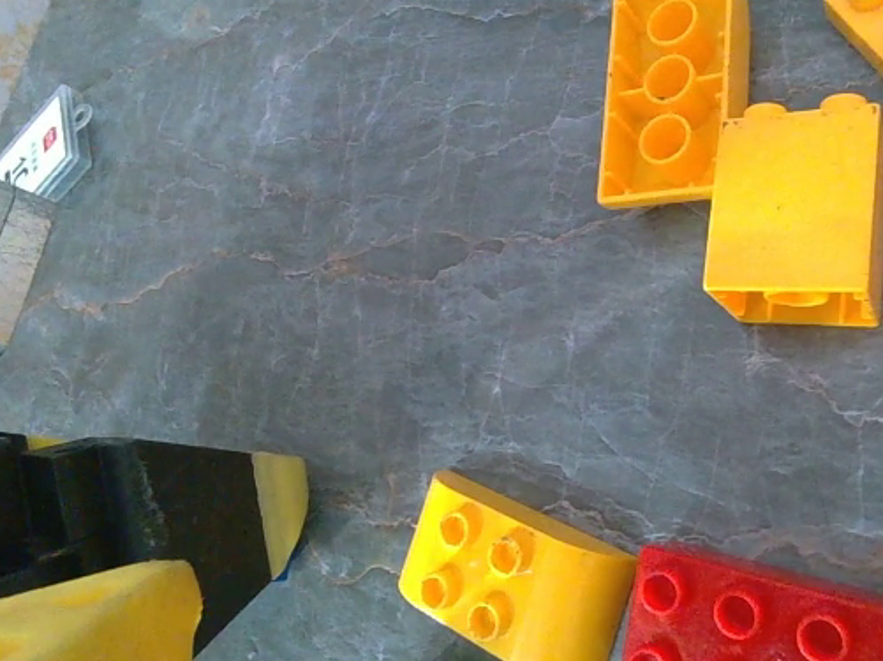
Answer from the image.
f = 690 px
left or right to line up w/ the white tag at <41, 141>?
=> left
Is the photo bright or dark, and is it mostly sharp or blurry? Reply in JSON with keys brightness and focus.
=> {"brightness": "bright", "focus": "mostly sharp"}
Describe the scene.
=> Several large plastic toy bricks, yellow and red, lie along the right and bottom of a grey stone-look surface with rusty veins. A black gripper with yellow tips reaches in from the lower left. A clear plastic case with a white label is at the left edge.
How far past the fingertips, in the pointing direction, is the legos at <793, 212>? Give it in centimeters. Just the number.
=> 6.6
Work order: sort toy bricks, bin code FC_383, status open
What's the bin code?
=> FC_383
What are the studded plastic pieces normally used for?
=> Building toy structures
